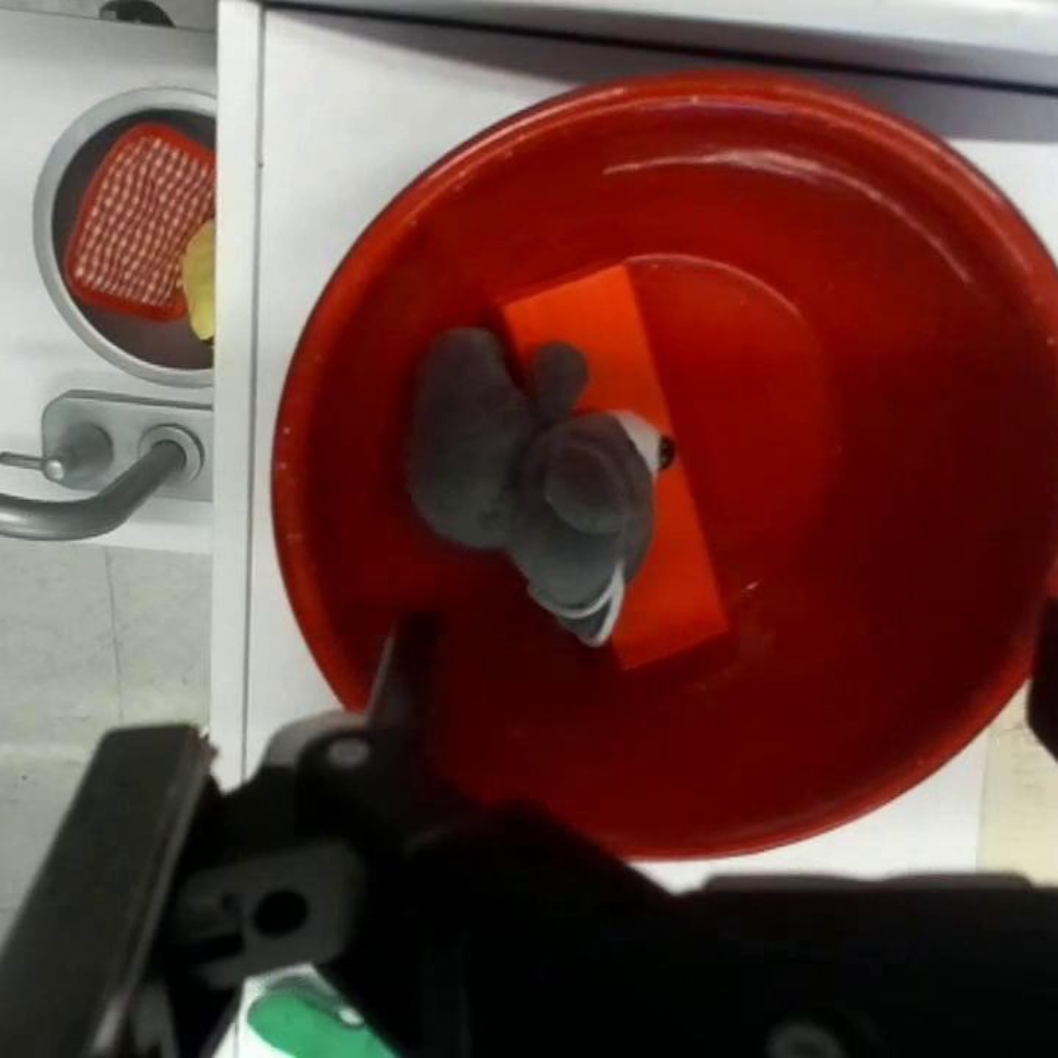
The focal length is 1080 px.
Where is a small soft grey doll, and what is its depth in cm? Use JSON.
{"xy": [529, 472], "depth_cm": 21.2}
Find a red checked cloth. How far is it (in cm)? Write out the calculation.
Location: (144, 210)
Edges: (116, 309), (170, 127)
Apparent size = √((170 - 116)² + (309 - 127)²) = 190 px
Real size ≈ 10.7 cm
Depth = focal length · real size / apparent size = 1080 · 10.7 / 190 = 60.8 cm
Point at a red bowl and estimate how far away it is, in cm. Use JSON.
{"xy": [863, 325], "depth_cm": 23.6}
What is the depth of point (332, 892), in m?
0.12
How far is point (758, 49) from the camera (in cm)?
21.7
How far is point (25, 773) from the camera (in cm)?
123.7
